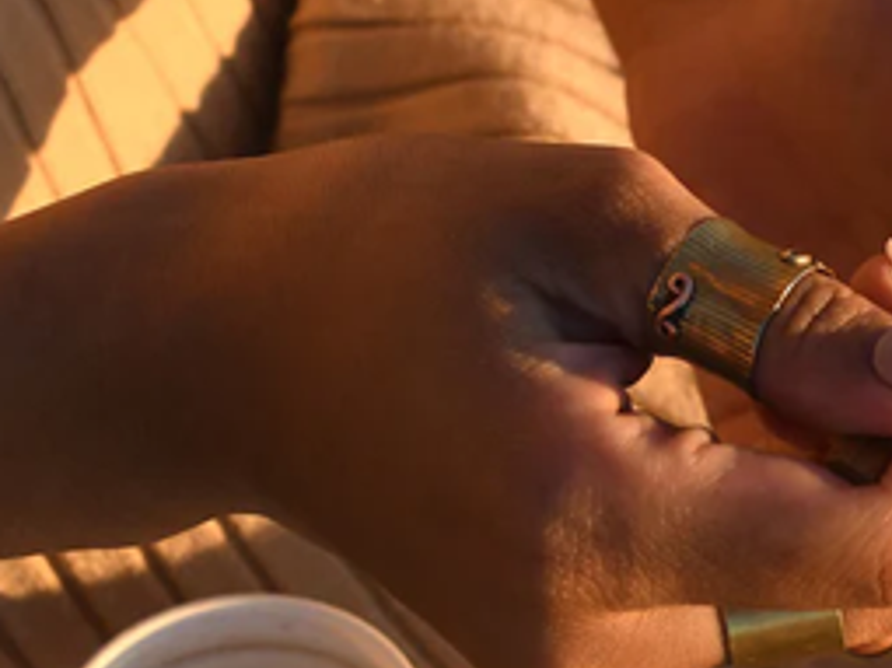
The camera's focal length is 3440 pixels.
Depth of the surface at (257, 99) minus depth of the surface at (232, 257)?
Roughly 0.168 metres

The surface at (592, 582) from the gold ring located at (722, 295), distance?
Roughly 0.047 metres

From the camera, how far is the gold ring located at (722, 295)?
Roughly 0.515 metres

